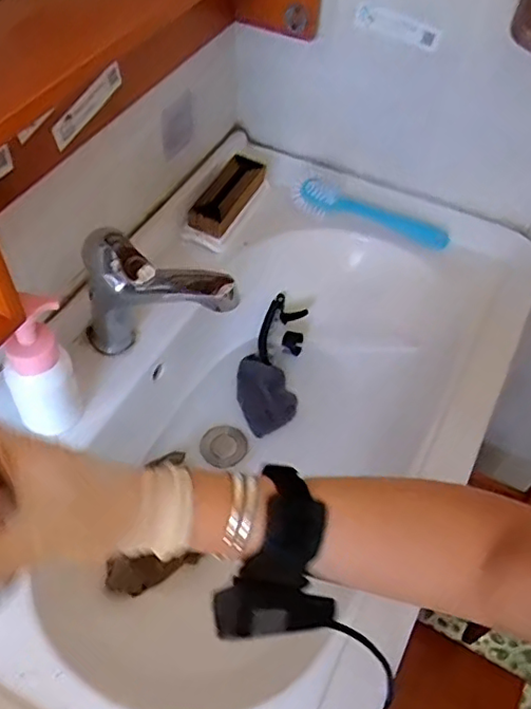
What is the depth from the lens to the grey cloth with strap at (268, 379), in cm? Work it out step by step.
Edge pixels: (279, 294), (262, 438)
True size across the view ≈ 19.6 cm
Size in pixels = √((279 − 262)² + (438 − 294)²) = 145 px
Focal length ≈ 610 px
Distance = focal length × true size ÷ size in pixels = 610 × 19.6 ÷ 145 = 82.5 cm
